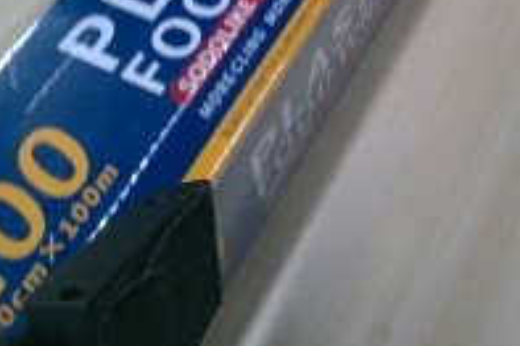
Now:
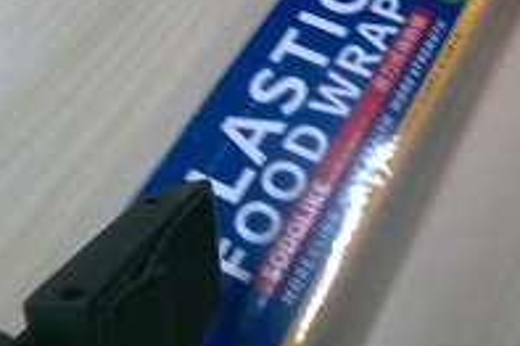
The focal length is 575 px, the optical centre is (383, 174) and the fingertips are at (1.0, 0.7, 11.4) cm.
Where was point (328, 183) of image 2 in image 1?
[255, 1]
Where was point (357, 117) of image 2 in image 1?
out of view
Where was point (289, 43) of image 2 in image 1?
out of view
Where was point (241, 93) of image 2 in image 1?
out of view
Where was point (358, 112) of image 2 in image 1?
out of view
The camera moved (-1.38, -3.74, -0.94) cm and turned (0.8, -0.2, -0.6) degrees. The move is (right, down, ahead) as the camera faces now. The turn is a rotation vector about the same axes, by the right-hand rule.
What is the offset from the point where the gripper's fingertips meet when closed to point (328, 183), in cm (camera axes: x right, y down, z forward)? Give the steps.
Match in image 1: (255, 1)
Lens distortion: small
With the camera's turn undone = (255, 1) rotated by (-0.8, 0.2, 0.6) degrees = (259, 9)
Parallax in y = 9 − 183 = -174 px
Pixels from centre = 9 − 174 = -165 px
Depth = (focal length × move down − pixels from centre × move ahead) / parallax = (575 × (-3.74) − (-165) × (-0.94)) / (-174) = (-2150.5 − 155.1) / (-174) = -2305.6 / (-174) = 13.3 cm
Right of the camera = (x − centre x) × depth / focal length = (328 − 383) × 13.3 / 575 = -1.3 cm
Down from the camera = (y − centre y) × depth / focal length = (183 − 174) × 13.3 / 575 = 0.2 cm
From the fingertips = (right, down, depth) − fingertips = (-1.3, 0.2, 13.3) − (1.0, 0.7, 11.4) = (-2.3, -0.5, 1.9) cm
Would the fingertips close on that exact spot? no
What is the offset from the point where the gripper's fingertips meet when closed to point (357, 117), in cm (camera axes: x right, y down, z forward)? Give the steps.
Match in image 1: out of view, so can't triangulate
Depth ≈ 14.0 cm
Right of the camera = (x − centre x) × depth / focal length = (357 − 383) × 14.0 / 575 = -0.6 cm
Down from the camera = (y − centre y) × depth / focal length = (117 − 174) × 14.0 / 575 = -1.4 cm
From the fingertips = (right, down, depth) − fingertips = (-0.6, -1.4, 14.0) − (1.0, 0.7, 11.4) = (-1.6, -2.1, 2.6) cm
Would the fingertips close on that exact spot? no
